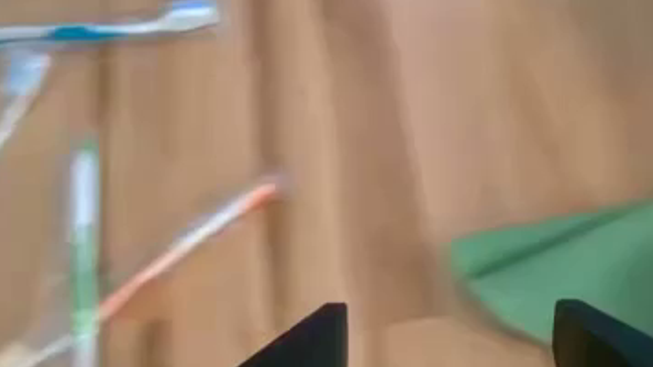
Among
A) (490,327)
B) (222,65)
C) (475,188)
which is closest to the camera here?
(490,327)

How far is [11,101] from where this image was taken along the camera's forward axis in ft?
1.314

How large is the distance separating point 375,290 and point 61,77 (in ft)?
0.804

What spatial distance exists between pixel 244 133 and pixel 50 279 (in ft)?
0.440

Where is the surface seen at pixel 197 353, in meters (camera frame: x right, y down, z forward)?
(-0.065, 0.088, 0.311)

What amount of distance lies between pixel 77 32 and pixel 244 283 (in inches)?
8.24

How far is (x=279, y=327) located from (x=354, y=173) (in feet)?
0.299

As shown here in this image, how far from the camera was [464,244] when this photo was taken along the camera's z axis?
0.289m

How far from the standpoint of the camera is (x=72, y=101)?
1.280 ft

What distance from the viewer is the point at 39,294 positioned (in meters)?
0.345

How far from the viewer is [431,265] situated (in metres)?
0.298

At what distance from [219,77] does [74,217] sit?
0.115 m

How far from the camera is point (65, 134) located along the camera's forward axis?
15.03 inches

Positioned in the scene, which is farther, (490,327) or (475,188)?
(475,188)

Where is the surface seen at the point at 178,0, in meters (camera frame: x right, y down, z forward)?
(-0.092, -0.116, 0.401)

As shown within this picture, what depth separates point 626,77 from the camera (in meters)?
0.309

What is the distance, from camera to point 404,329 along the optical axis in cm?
28.9

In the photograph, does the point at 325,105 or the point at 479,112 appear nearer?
the point at 479,112

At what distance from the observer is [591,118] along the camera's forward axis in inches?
12.04

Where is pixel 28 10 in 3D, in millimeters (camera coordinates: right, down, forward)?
(-196, -114, 428)

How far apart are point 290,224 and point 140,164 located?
3.98 inches

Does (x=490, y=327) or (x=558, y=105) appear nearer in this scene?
(x=490, y=327)

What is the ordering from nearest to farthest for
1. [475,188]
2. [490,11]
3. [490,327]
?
[490,327] < [475,188] < [490,11]
